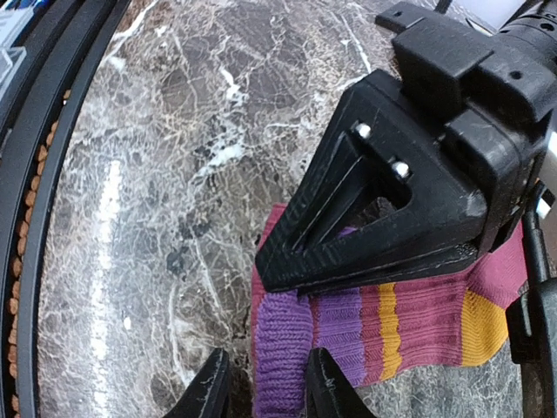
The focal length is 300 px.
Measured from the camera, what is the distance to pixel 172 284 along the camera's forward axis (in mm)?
116

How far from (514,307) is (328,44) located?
0.693 feet

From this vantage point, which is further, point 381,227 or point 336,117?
point 336,117

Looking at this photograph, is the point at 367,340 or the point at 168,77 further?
the point at 168,77

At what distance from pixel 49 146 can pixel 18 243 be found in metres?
0.053

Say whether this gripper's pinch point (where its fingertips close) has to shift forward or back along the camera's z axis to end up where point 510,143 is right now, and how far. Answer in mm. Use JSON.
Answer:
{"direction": "back", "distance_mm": 44}

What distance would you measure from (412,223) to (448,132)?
0.025 metres

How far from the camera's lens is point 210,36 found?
175 millimetres

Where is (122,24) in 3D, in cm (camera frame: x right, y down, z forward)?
(-10.2, -12.7, 16.1)

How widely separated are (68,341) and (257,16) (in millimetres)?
238

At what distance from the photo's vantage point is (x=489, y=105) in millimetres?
56

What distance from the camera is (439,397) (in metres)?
0.126

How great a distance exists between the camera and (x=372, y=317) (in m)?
0.126

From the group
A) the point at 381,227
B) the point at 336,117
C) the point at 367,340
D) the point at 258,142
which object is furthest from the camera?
the point at 258,142

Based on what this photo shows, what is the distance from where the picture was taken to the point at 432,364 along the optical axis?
0.132m

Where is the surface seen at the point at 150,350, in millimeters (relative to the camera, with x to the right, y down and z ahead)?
(-48, 56, 104)

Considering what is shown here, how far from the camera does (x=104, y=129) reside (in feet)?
0.432

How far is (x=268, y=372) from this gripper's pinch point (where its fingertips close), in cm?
0.6

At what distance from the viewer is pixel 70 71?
141 millimetres

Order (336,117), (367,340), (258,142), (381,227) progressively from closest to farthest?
(381,227) < (336,117) < (367,340) < (258,142)

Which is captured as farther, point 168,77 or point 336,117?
point 168,77

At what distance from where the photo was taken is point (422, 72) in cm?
6.8

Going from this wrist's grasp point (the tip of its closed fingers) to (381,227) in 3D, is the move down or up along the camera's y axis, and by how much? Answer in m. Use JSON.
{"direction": "up", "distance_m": 0.047}

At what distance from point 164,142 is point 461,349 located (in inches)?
7.71

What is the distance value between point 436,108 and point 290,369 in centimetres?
9.8

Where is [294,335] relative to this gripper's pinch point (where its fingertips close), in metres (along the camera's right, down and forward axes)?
(0.008, -0.006, 0.009)

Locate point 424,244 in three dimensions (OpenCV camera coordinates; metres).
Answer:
(0.043, 0.010, 0.075)
